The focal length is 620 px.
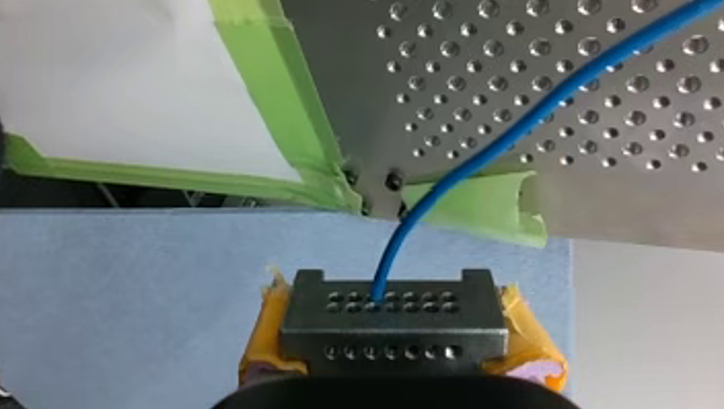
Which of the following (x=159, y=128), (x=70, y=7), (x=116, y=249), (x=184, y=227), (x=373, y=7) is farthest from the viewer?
(x=116, y=249)

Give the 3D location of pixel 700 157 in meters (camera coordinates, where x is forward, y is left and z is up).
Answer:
(0.292, -0.161, 0.023)

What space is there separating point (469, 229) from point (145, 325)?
34.5 cm

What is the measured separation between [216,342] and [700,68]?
1.503ft

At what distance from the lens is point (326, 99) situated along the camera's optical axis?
0.345 metres

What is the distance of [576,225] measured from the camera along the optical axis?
36.3 cm

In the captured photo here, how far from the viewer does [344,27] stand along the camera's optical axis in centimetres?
30.0

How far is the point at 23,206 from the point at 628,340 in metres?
0.509

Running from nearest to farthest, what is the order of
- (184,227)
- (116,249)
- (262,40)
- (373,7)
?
(373,7)
(262,40)
(184,227)
(116,249)

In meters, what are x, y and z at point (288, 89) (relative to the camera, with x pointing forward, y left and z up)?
(0.350, 0.041, 0.064)

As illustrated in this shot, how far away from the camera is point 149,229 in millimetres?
489

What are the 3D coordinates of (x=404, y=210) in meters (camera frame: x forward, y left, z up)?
(0.395, -0.027, -0.004)

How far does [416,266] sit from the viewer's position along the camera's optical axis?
44.8 centimetres

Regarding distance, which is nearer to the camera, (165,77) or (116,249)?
(165,77)

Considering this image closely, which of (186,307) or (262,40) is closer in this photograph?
(262,40)

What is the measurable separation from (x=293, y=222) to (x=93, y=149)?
0.533 ft

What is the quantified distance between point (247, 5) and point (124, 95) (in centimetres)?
14.0

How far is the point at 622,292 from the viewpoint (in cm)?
41.9

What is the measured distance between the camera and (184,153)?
17.35 inches

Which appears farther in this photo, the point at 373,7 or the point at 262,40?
the point at 262,40

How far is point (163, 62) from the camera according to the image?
36.6cm

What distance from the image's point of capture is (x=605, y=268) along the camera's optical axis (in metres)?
0.404

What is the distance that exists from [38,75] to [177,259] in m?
0.168
